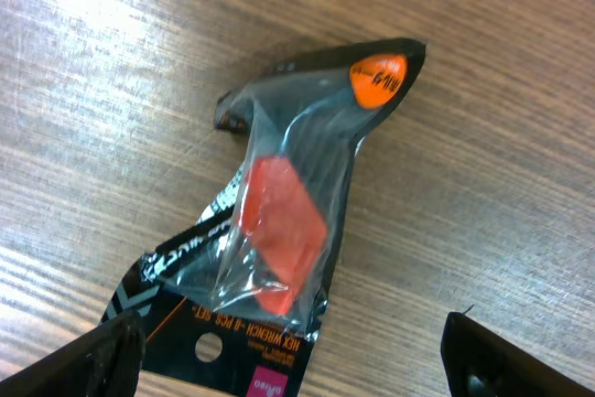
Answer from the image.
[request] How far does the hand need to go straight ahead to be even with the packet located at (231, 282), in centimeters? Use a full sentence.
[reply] Measured along the approach axis, the fingertips are short of the packet located at (231, 282) by 2.5 cm.
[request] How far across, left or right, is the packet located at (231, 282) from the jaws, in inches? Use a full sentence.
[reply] To be in line with the packet located at (231, 282), the fingertips should slide 0.8 in to the left.
